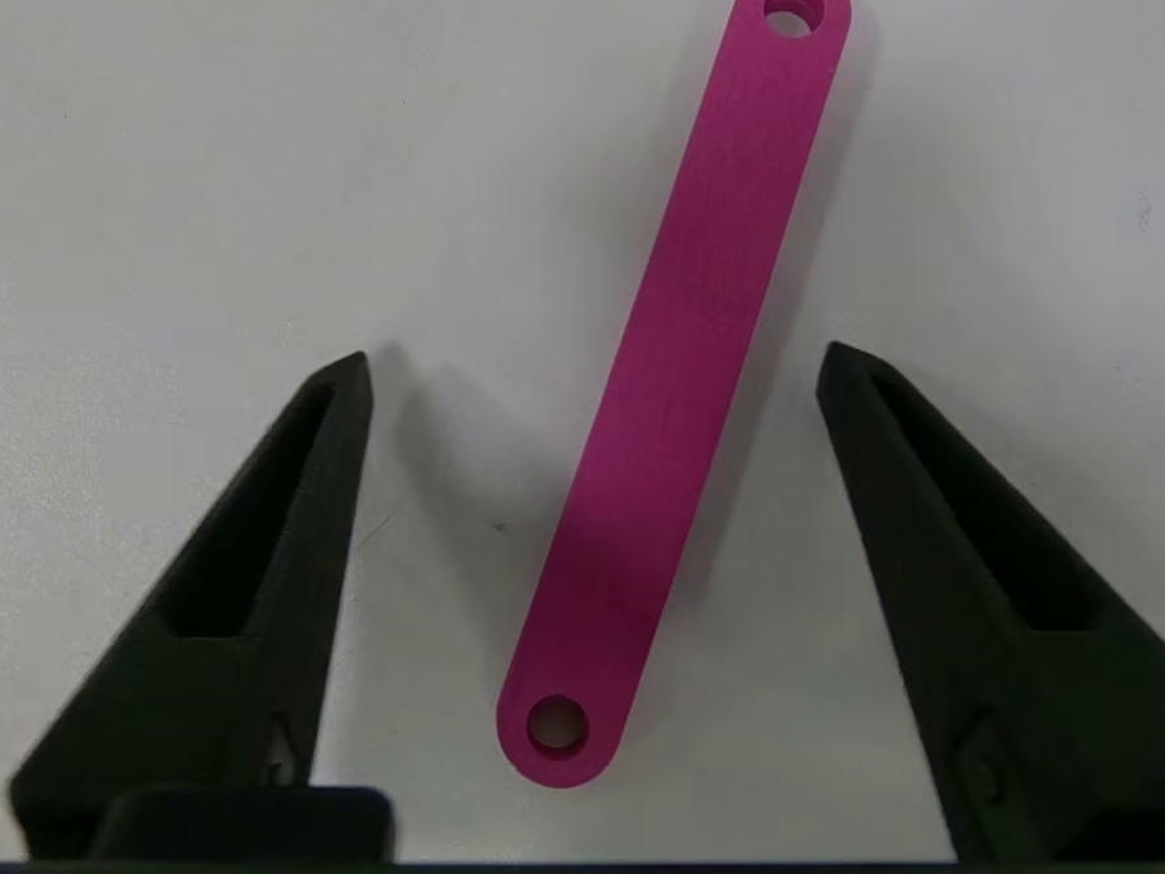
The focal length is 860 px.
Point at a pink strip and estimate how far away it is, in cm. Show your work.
Pixel: (596, 609)
Endpoints: (617, 353), (732, 392)
Apparent span = sqrt((732 - 617)^2 + (392 - 353)^2) = 121 px
Actual span: about 1.8 cm
Depth = focal length * actual span / apparent span = 860 * 1.8 / 121 = 12.8 cm
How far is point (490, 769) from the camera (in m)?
0.13
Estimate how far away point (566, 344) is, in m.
0.13
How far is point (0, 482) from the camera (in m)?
0.14
